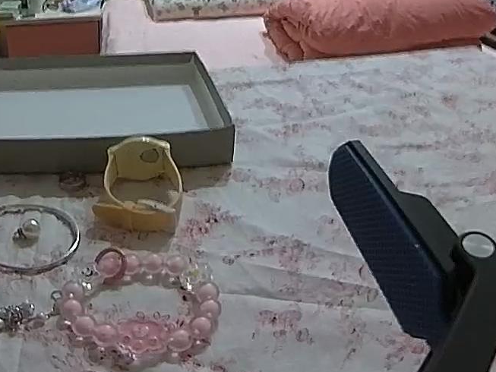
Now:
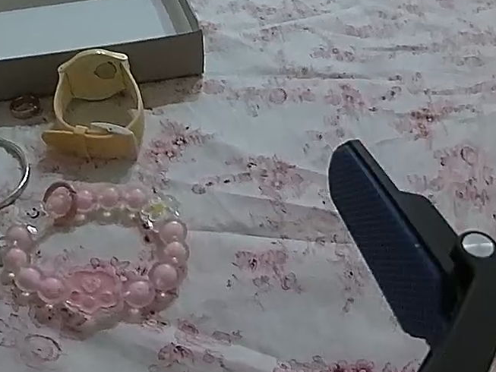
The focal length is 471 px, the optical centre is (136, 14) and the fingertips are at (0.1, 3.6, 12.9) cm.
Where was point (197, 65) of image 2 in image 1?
[227, 156]
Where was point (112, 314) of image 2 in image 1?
[156, 356]
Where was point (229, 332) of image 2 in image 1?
out of view
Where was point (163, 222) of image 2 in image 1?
[200, 284]
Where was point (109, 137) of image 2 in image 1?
[153, 213]
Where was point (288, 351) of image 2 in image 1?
out of view
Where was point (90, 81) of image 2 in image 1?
[134, 164]
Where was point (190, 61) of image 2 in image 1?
[221, 152]
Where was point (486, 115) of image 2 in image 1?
[477, 205]
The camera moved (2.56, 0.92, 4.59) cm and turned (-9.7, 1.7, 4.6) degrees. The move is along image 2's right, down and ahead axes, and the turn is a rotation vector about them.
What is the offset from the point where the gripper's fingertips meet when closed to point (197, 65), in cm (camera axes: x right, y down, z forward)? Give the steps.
In image 1: (227, 156)
Lens distortion: too large to triangulate
Depth ≈ 33.3 cm
Right of the camera = (x - centre x) * depth / focal length = (197 - 136) * 33.3 / 471 = 4.3 cm
Down from the camera = (y - centre y) * depth / focal length = (65 - 14) * 33.3 / 471 = 3.6 cm
Offset = (right, down, depth) - fingertips = (4.3, 3.6, 33.3) - (0.1, 3.6, 12.9) = (4.2, 0.0, 20.4) cm
Would closing now pinch that exact spot? no
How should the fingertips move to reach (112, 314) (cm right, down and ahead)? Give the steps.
In image 1: (156, 356)
Lens distortion: too large to triangulate
Depth ≈ 16.4 cm
Right of the camera ≈ -1.0 cm
Down from the camera ≈ 12.3 cm
Offset = (right, down, depth) - fingertips = (-1.0, 12.3, 16.4) - (0.1, 3.6, 12.9) = (-1.1, 8.7, 3.5) cm
Would closing now pinch that exact spot? no
